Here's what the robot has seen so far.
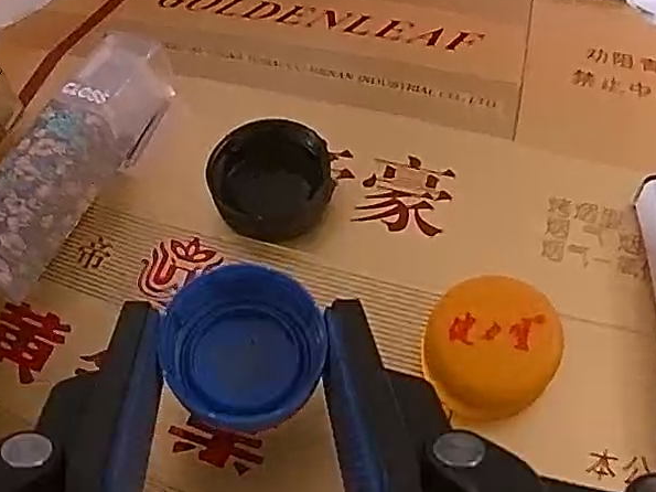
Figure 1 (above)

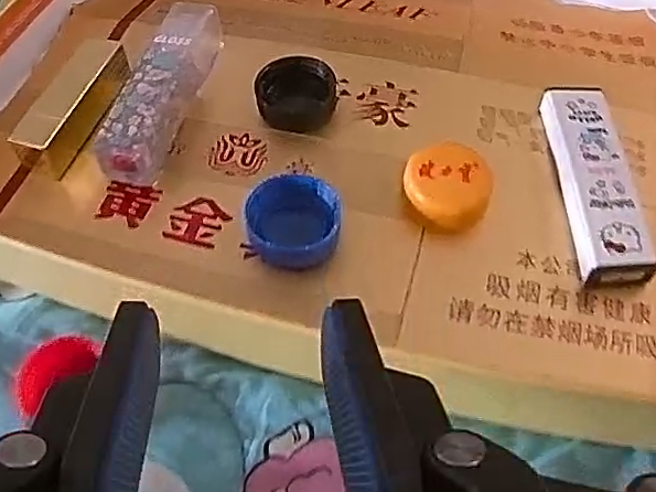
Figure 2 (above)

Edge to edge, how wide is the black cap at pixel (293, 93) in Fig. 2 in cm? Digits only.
3.1
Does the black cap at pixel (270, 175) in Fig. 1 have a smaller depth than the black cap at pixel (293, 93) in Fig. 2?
Yes.
